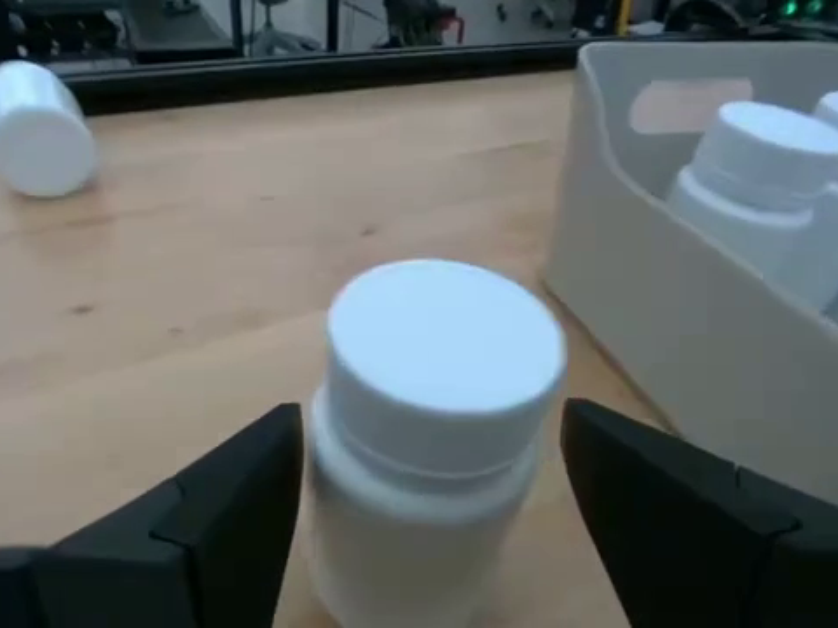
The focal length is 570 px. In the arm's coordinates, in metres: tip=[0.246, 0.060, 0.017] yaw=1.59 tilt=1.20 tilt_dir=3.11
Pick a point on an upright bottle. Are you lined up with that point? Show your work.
Upright bottle: pixel (435, 428)
Going straight down, the gripper lands at: (428, 418)
Offset right in the picture ≈ -0.005 m
Offset up in the picture ≈ -0.023 m
Picture right, in the arm's axes = (cos(yaw), sin(yaw)) = (cos(1.59), sin(1.59)) = (-0.019, 1.000)
Picture up, in the arm's axes = (-sin(yaw), cos(yaw)) = (-1.000, -0.019)
Move = offset right × picture right + offset up × picture up = -0.005 × (-0.019, 1.000) + (-0.023) × (-1.000, -0.019) = (0.023, -0.005) m
New position = tip + move = (0.246, 0.060) + (0.023, -0.005) = (0.269, 0.055) m
Distance to move = √(0.023² + (-0.005)²) = 0.024 m
Lined up (within 0.02 m)? 0.024 ≥ 0.02, so no
